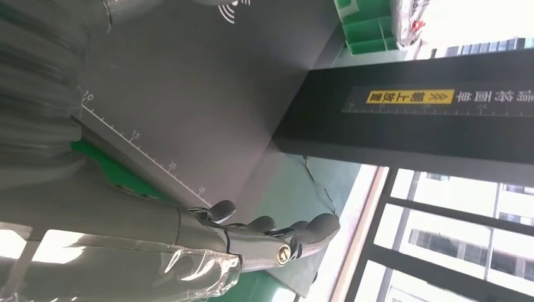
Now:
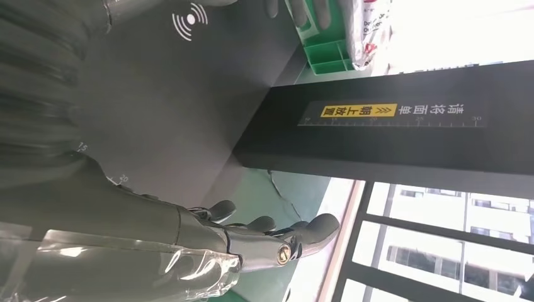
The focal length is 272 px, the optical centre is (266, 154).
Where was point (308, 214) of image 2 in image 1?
[340, 199]
